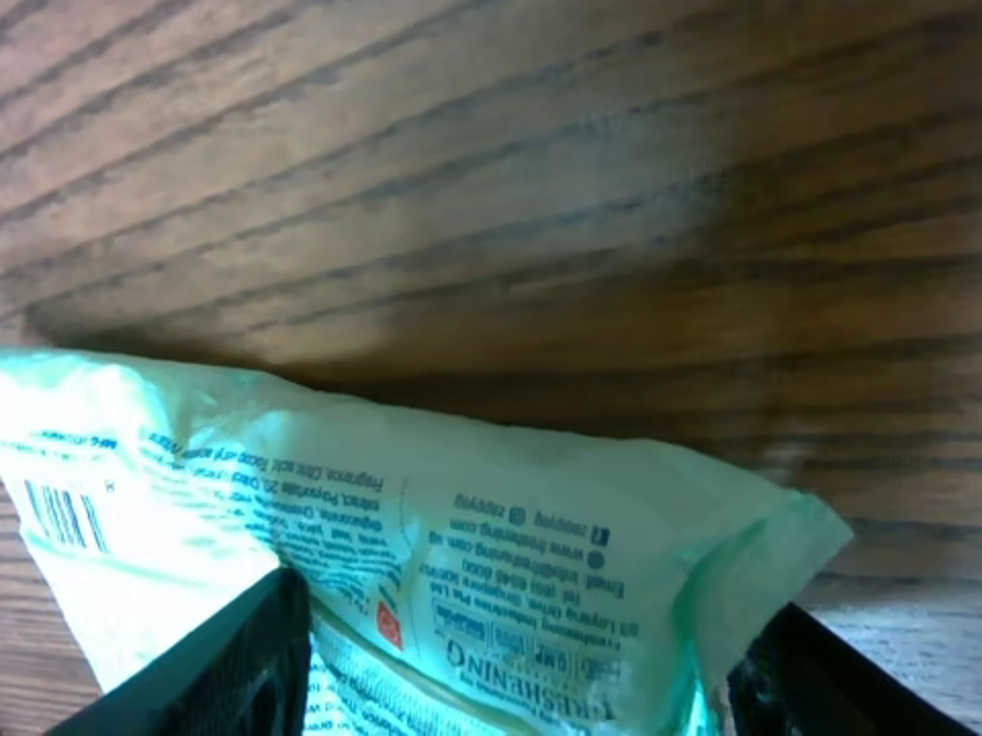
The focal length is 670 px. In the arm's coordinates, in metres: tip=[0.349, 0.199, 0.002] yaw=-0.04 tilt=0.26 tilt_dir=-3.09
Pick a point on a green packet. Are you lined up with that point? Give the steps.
Green packet: pixel (397, 512)
Where the gripper would land: (532, 608)
Offset right in the picture ≈ -0.015 m
Offset up in the picture ≈ 0.020 m
Picture right, in the arm's axes = (cos(yaw), sin(yaw)) = (cos(-0.04), sin(-0.04)) = (0.999, -0.040)
Picture up, in the arm's axes = (-sin(yaw), cos(yaw)) = (0.040, 0.999)
Move = offset right × picture right + offset up × picture up = -0.015 × (0.999, -0.040) + 0.020 × (0.040, 0.999) = (-0.014, 0.021) m
Target = tip + move = (0.349, 0.199) + (-0.014, 0.021) = (0.335, 0.220) m
Distance to move = √((-0.014)² + 0.021²) = 0.025 m
Lined up (within 0.02 m)? 0.025 ≥ 0.02, so no
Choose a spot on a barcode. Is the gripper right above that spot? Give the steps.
Barcode: pixel (66, 516)
Where the gripper would land: (532, 608)
Offset right in the picture ≈ -0.085 m
Offset up in the picture ≈ -0.001 m
Picture right, in the arm's axes = (cos(yaw), sin(yaw)) = (cos(-0.04), sin(-0.04)) = (0.999, -0.040)
Picture up, in the arm's axes = (-sin(yaw), cos(yaw)) = (0.040, 0.999)
Move = offset right × picture right + offset up × picture up = -0.085 × (0.999, -0.040) + (-0.001) × (0.040, 0.999) = (-0.085, 0.002) m
Target = tip + move = (0.349, 0.199) + (-0.085, 0.002) = (0.264, 0.201) m
Distance to move = √((-0.085)² + 0.002²) = 0.085 m
Lined up (within 0.02 m)? 0.085 ≥ 0.02, so no
